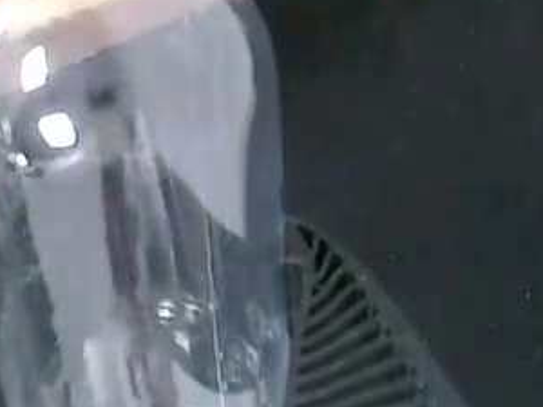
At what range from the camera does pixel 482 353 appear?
0.217 metres

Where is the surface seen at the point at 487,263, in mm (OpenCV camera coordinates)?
(54, 15, 217)

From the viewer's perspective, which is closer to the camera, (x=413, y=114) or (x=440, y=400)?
(x=440, y=400)

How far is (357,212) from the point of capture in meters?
0.212

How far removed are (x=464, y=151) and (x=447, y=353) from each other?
0.051 meters

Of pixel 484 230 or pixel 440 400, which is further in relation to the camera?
pixel 484 230

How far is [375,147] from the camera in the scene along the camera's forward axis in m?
0.213

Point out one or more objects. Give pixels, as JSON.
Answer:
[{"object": "uncapped bottle", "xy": [96, 132]}]

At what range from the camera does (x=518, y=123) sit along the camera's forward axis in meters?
0.218

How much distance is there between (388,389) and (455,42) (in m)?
0.138

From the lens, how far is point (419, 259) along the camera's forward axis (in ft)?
0.705

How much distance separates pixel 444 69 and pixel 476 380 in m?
0.079

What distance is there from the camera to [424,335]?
8.50 inches

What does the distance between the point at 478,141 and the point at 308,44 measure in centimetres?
5.0

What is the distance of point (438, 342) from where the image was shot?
0.216 metres

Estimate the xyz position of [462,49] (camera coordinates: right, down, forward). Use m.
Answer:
(0.049, -0.040, 0.216)

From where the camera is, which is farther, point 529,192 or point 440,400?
point 529,192

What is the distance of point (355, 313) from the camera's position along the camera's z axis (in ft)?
0.361
